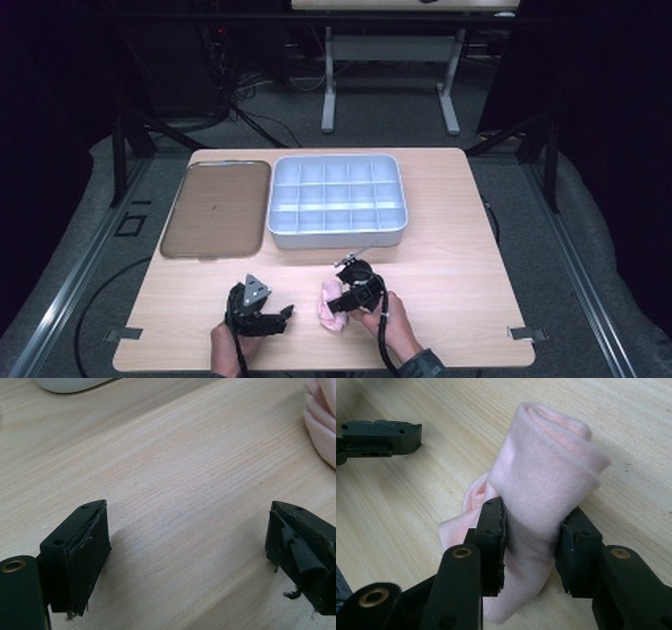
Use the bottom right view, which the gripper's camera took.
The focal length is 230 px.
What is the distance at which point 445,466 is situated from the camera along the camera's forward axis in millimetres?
142

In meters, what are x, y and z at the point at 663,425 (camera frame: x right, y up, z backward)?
(0.073, 0.036, -0.102)

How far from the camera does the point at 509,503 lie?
8.8 cm

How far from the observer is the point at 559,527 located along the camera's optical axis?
81 mm

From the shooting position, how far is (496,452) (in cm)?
13.1

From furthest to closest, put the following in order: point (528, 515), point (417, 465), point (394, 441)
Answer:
point (417, 465) > point (394, 441) > point (528, 515)

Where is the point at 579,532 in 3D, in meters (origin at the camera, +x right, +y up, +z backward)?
(0.023, -0.009, -0.070)

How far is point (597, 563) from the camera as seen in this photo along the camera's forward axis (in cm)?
6.7

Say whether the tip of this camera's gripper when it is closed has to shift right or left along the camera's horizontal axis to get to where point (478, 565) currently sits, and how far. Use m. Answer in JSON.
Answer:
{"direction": "left", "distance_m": 0.018}

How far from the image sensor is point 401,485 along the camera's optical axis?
0.501 ft

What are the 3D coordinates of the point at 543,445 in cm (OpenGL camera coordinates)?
(1.3, 1.9, -7.6)

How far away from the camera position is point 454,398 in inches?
5.76

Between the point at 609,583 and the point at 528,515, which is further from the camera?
the point at 528,515

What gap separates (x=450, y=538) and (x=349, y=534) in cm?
10.8

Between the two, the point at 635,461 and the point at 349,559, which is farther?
the point at 349,559

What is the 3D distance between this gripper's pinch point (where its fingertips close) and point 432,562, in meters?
0.066

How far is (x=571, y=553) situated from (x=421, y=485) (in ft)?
0.359

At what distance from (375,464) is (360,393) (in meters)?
0.064

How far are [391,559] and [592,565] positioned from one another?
12.7 centimetres

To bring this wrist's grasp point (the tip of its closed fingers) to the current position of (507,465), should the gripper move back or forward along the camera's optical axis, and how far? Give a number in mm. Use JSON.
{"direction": "back", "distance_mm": 24}

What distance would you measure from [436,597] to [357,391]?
19.9 centimetres

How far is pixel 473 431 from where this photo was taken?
0.138m

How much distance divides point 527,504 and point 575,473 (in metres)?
0.020

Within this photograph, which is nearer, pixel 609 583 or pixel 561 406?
pixel 609 583

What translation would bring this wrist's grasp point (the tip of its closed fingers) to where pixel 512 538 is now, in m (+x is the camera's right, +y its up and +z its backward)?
(-0.008, -0.007, 0.024)

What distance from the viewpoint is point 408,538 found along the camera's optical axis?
0.145 m

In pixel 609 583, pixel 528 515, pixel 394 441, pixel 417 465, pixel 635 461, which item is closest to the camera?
pixel 609 583
